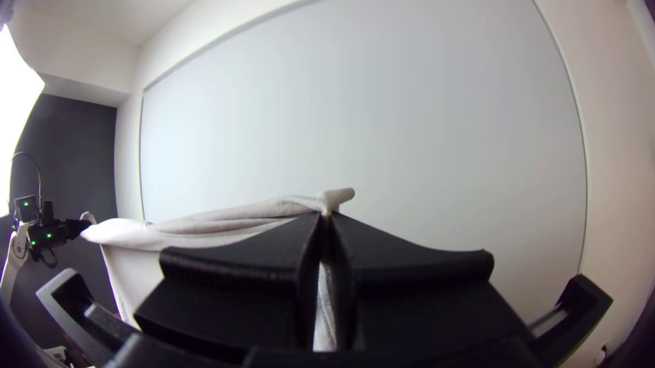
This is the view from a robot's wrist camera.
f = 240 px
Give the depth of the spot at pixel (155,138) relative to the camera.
around 80.7 centimeters

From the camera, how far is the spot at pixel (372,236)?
around 6.7 centimeters

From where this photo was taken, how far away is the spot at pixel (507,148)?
around 44.3 centimeters

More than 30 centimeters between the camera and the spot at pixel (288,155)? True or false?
true

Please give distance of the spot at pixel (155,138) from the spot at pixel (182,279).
around 104.3 centimeters

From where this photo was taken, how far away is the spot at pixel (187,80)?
around 75.5 centimeters

